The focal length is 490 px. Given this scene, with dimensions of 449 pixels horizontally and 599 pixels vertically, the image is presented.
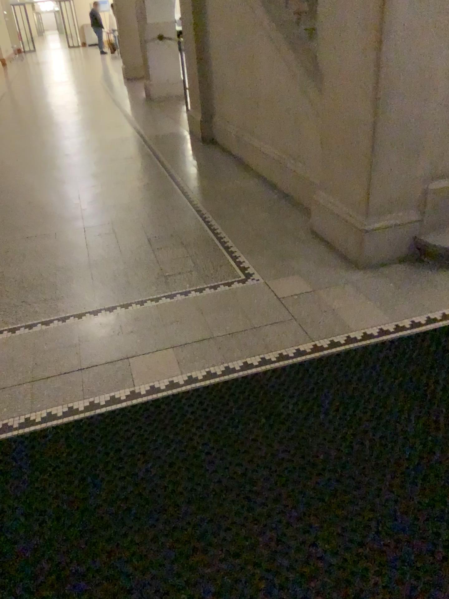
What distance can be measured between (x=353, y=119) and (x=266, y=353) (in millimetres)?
1283

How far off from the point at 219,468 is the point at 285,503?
9.6 inches

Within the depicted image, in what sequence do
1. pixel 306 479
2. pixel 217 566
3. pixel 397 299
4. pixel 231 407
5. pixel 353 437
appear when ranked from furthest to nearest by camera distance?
1. pixel 397 299
2. pixel 231 407
3. pixel 353 437
4. pixel 306 479
5. pixel 217 566

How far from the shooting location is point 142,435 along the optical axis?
1.77m

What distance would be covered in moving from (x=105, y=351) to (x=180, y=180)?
7.96 ft

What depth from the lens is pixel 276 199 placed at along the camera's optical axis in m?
3.76

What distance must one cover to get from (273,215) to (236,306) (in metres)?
1.22

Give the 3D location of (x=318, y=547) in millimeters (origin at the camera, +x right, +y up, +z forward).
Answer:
(260, -701, 1362)

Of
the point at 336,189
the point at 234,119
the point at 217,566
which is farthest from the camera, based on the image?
the point at 234,119

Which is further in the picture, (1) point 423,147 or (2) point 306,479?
(1) point 423,147

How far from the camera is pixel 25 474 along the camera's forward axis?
1648mm

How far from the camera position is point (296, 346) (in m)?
2.14

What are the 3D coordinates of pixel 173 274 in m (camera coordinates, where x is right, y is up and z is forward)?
(-0.29, 0.11, 2.83)

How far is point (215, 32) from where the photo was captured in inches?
187

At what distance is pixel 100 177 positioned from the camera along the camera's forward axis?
4.54 meters

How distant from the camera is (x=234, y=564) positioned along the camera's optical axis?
1336 millimetres

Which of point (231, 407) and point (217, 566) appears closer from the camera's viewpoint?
point (217, 566)

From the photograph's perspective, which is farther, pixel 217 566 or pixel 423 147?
pixel 423 147

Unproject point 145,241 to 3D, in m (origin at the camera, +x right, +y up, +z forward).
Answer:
(-0.52, 0.34, 3.25)

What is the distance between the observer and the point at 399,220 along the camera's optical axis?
8.70ft

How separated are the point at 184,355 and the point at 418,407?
0.96m

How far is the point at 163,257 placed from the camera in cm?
302

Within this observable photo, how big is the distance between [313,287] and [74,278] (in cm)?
136
